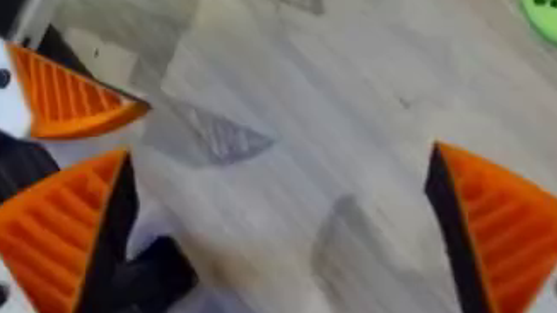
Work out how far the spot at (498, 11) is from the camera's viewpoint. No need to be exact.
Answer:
413 millimeters
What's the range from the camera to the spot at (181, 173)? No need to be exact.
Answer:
481 millimeters
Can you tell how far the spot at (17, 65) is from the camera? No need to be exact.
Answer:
303 millimeters
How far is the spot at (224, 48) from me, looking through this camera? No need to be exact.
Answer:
472 millimeters
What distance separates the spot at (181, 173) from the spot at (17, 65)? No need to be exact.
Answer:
195 millimeters
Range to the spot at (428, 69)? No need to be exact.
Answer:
426 millimeters
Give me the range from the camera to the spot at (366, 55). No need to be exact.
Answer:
439 millimeters
